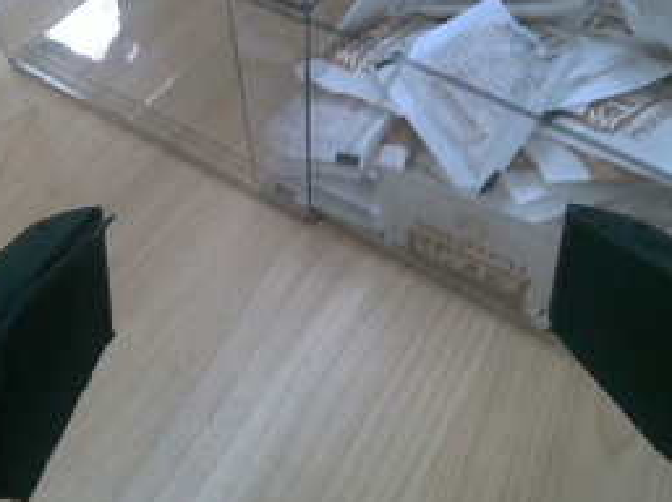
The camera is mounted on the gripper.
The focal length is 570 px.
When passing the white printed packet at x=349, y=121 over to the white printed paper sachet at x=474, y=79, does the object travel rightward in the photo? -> Yes.
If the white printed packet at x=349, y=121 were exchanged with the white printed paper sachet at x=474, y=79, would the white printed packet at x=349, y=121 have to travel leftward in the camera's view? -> No.
